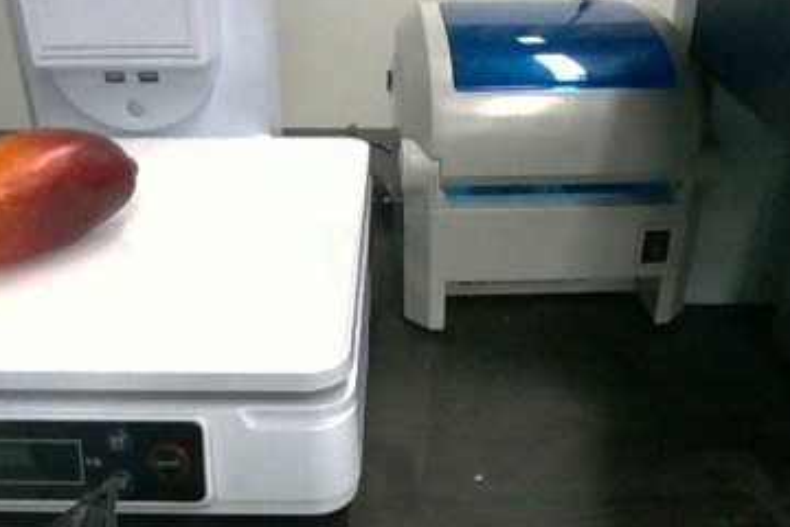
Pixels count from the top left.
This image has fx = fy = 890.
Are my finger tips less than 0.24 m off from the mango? No.
